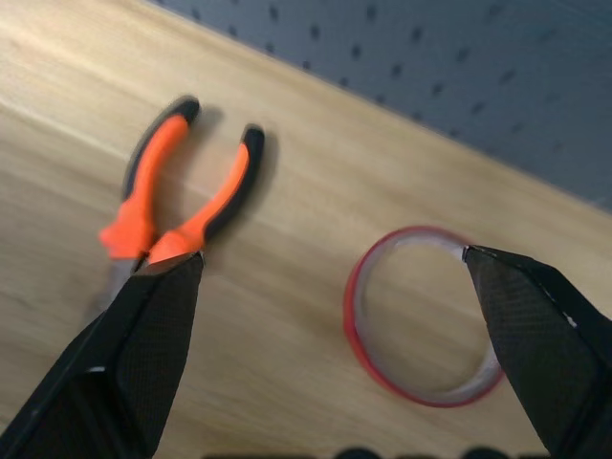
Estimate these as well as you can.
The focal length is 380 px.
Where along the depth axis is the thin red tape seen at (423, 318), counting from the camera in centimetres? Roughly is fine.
Approximately 20 cm.
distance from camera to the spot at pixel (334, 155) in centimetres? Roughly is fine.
Approximately 22 cm.
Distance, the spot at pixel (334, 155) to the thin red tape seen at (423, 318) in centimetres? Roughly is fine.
Approximately 10 cm.
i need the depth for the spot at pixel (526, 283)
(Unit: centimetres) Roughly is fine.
Approximately 8 cm.
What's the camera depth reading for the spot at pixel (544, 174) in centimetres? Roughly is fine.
Approximately 23 cm.
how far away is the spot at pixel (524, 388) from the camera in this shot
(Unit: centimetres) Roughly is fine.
Approximately 8 cm.
